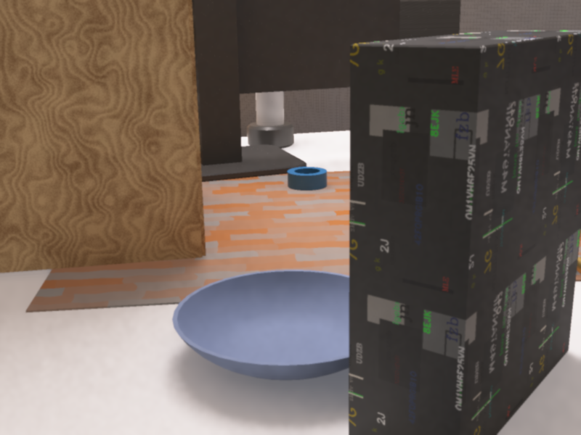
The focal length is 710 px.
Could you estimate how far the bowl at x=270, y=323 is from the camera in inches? approximately 19.6 inches
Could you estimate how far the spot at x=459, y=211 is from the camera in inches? approximately 11.8 inches
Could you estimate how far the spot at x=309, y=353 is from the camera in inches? approximately 17.9 inches
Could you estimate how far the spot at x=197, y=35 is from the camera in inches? approximately 36.2 inches
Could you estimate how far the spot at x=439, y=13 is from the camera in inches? approximately 77.0 inches
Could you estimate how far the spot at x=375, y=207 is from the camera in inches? approximately 12.8 inches
